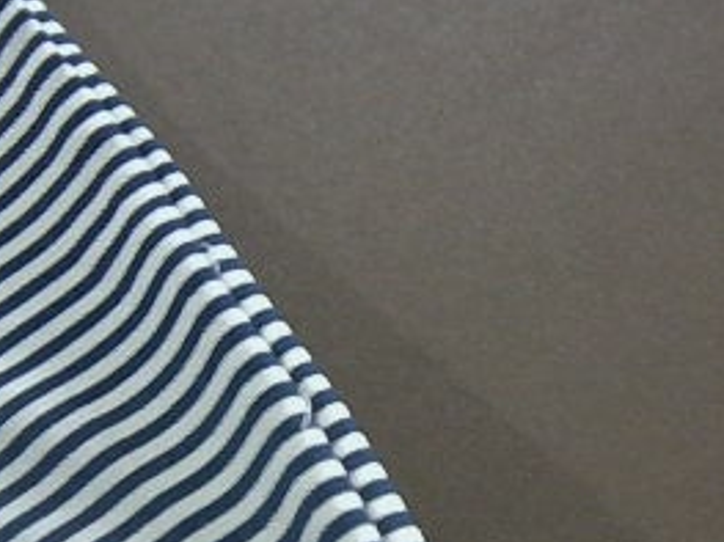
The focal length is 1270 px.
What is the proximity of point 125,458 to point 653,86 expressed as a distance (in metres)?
0.109

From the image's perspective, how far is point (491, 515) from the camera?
0.202 metres

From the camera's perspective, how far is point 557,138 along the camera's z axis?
0.221 metres

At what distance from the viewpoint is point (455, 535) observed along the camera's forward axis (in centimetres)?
20.2

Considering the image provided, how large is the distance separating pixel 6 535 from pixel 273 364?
5.5cm

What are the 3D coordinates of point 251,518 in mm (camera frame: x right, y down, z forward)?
(-17, 39, 201)

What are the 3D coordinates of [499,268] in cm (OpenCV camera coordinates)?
(2.3, -0.1, 21.6)

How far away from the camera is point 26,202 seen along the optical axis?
0.240 meters

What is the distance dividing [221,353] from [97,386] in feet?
0.087

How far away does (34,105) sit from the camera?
0.799 feet

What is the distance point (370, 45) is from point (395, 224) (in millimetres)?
35

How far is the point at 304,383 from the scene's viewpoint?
0.204m

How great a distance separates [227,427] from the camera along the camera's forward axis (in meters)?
0.207

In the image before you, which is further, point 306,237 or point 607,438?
point 306,237

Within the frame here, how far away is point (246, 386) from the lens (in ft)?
0.676

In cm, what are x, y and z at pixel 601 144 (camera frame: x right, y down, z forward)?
(4.1, -2.2, 21.8)

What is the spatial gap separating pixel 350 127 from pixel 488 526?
3.03 inches

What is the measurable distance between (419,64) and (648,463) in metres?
0.084

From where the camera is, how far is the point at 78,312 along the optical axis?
0.229m
